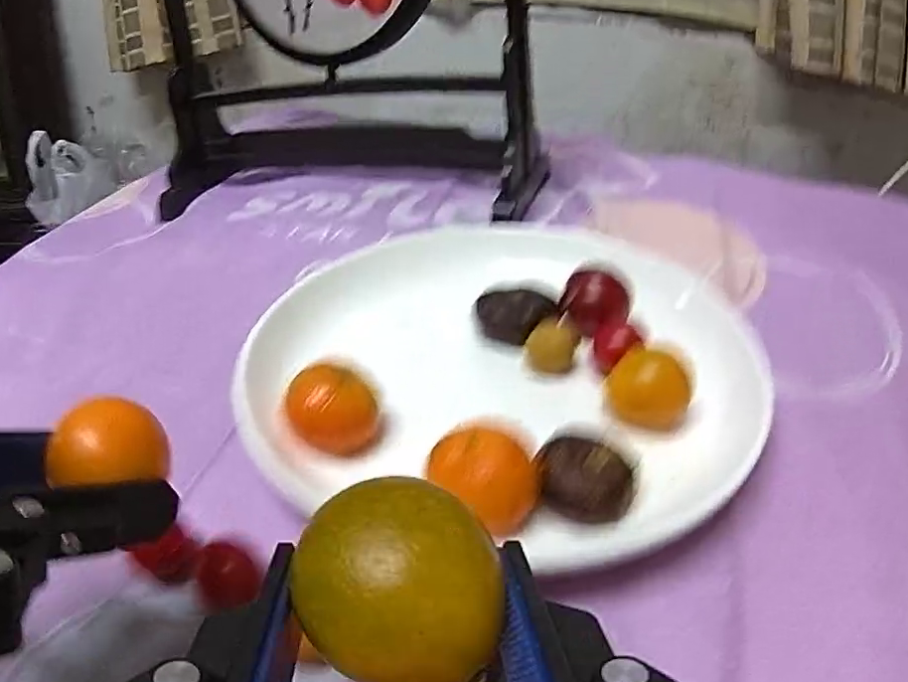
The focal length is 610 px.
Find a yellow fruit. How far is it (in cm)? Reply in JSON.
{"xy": [397, 589], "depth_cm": 9.4}
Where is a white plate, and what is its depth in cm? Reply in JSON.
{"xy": [391, 310], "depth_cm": 36.1}
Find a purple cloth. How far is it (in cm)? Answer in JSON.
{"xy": [866, 566], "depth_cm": 19.2}
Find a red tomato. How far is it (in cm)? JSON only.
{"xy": [226, 571], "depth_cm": 21.1}
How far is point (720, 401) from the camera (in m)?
0.27
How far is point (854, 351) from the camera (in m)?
0.29
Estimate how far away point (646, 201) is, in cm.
44.9
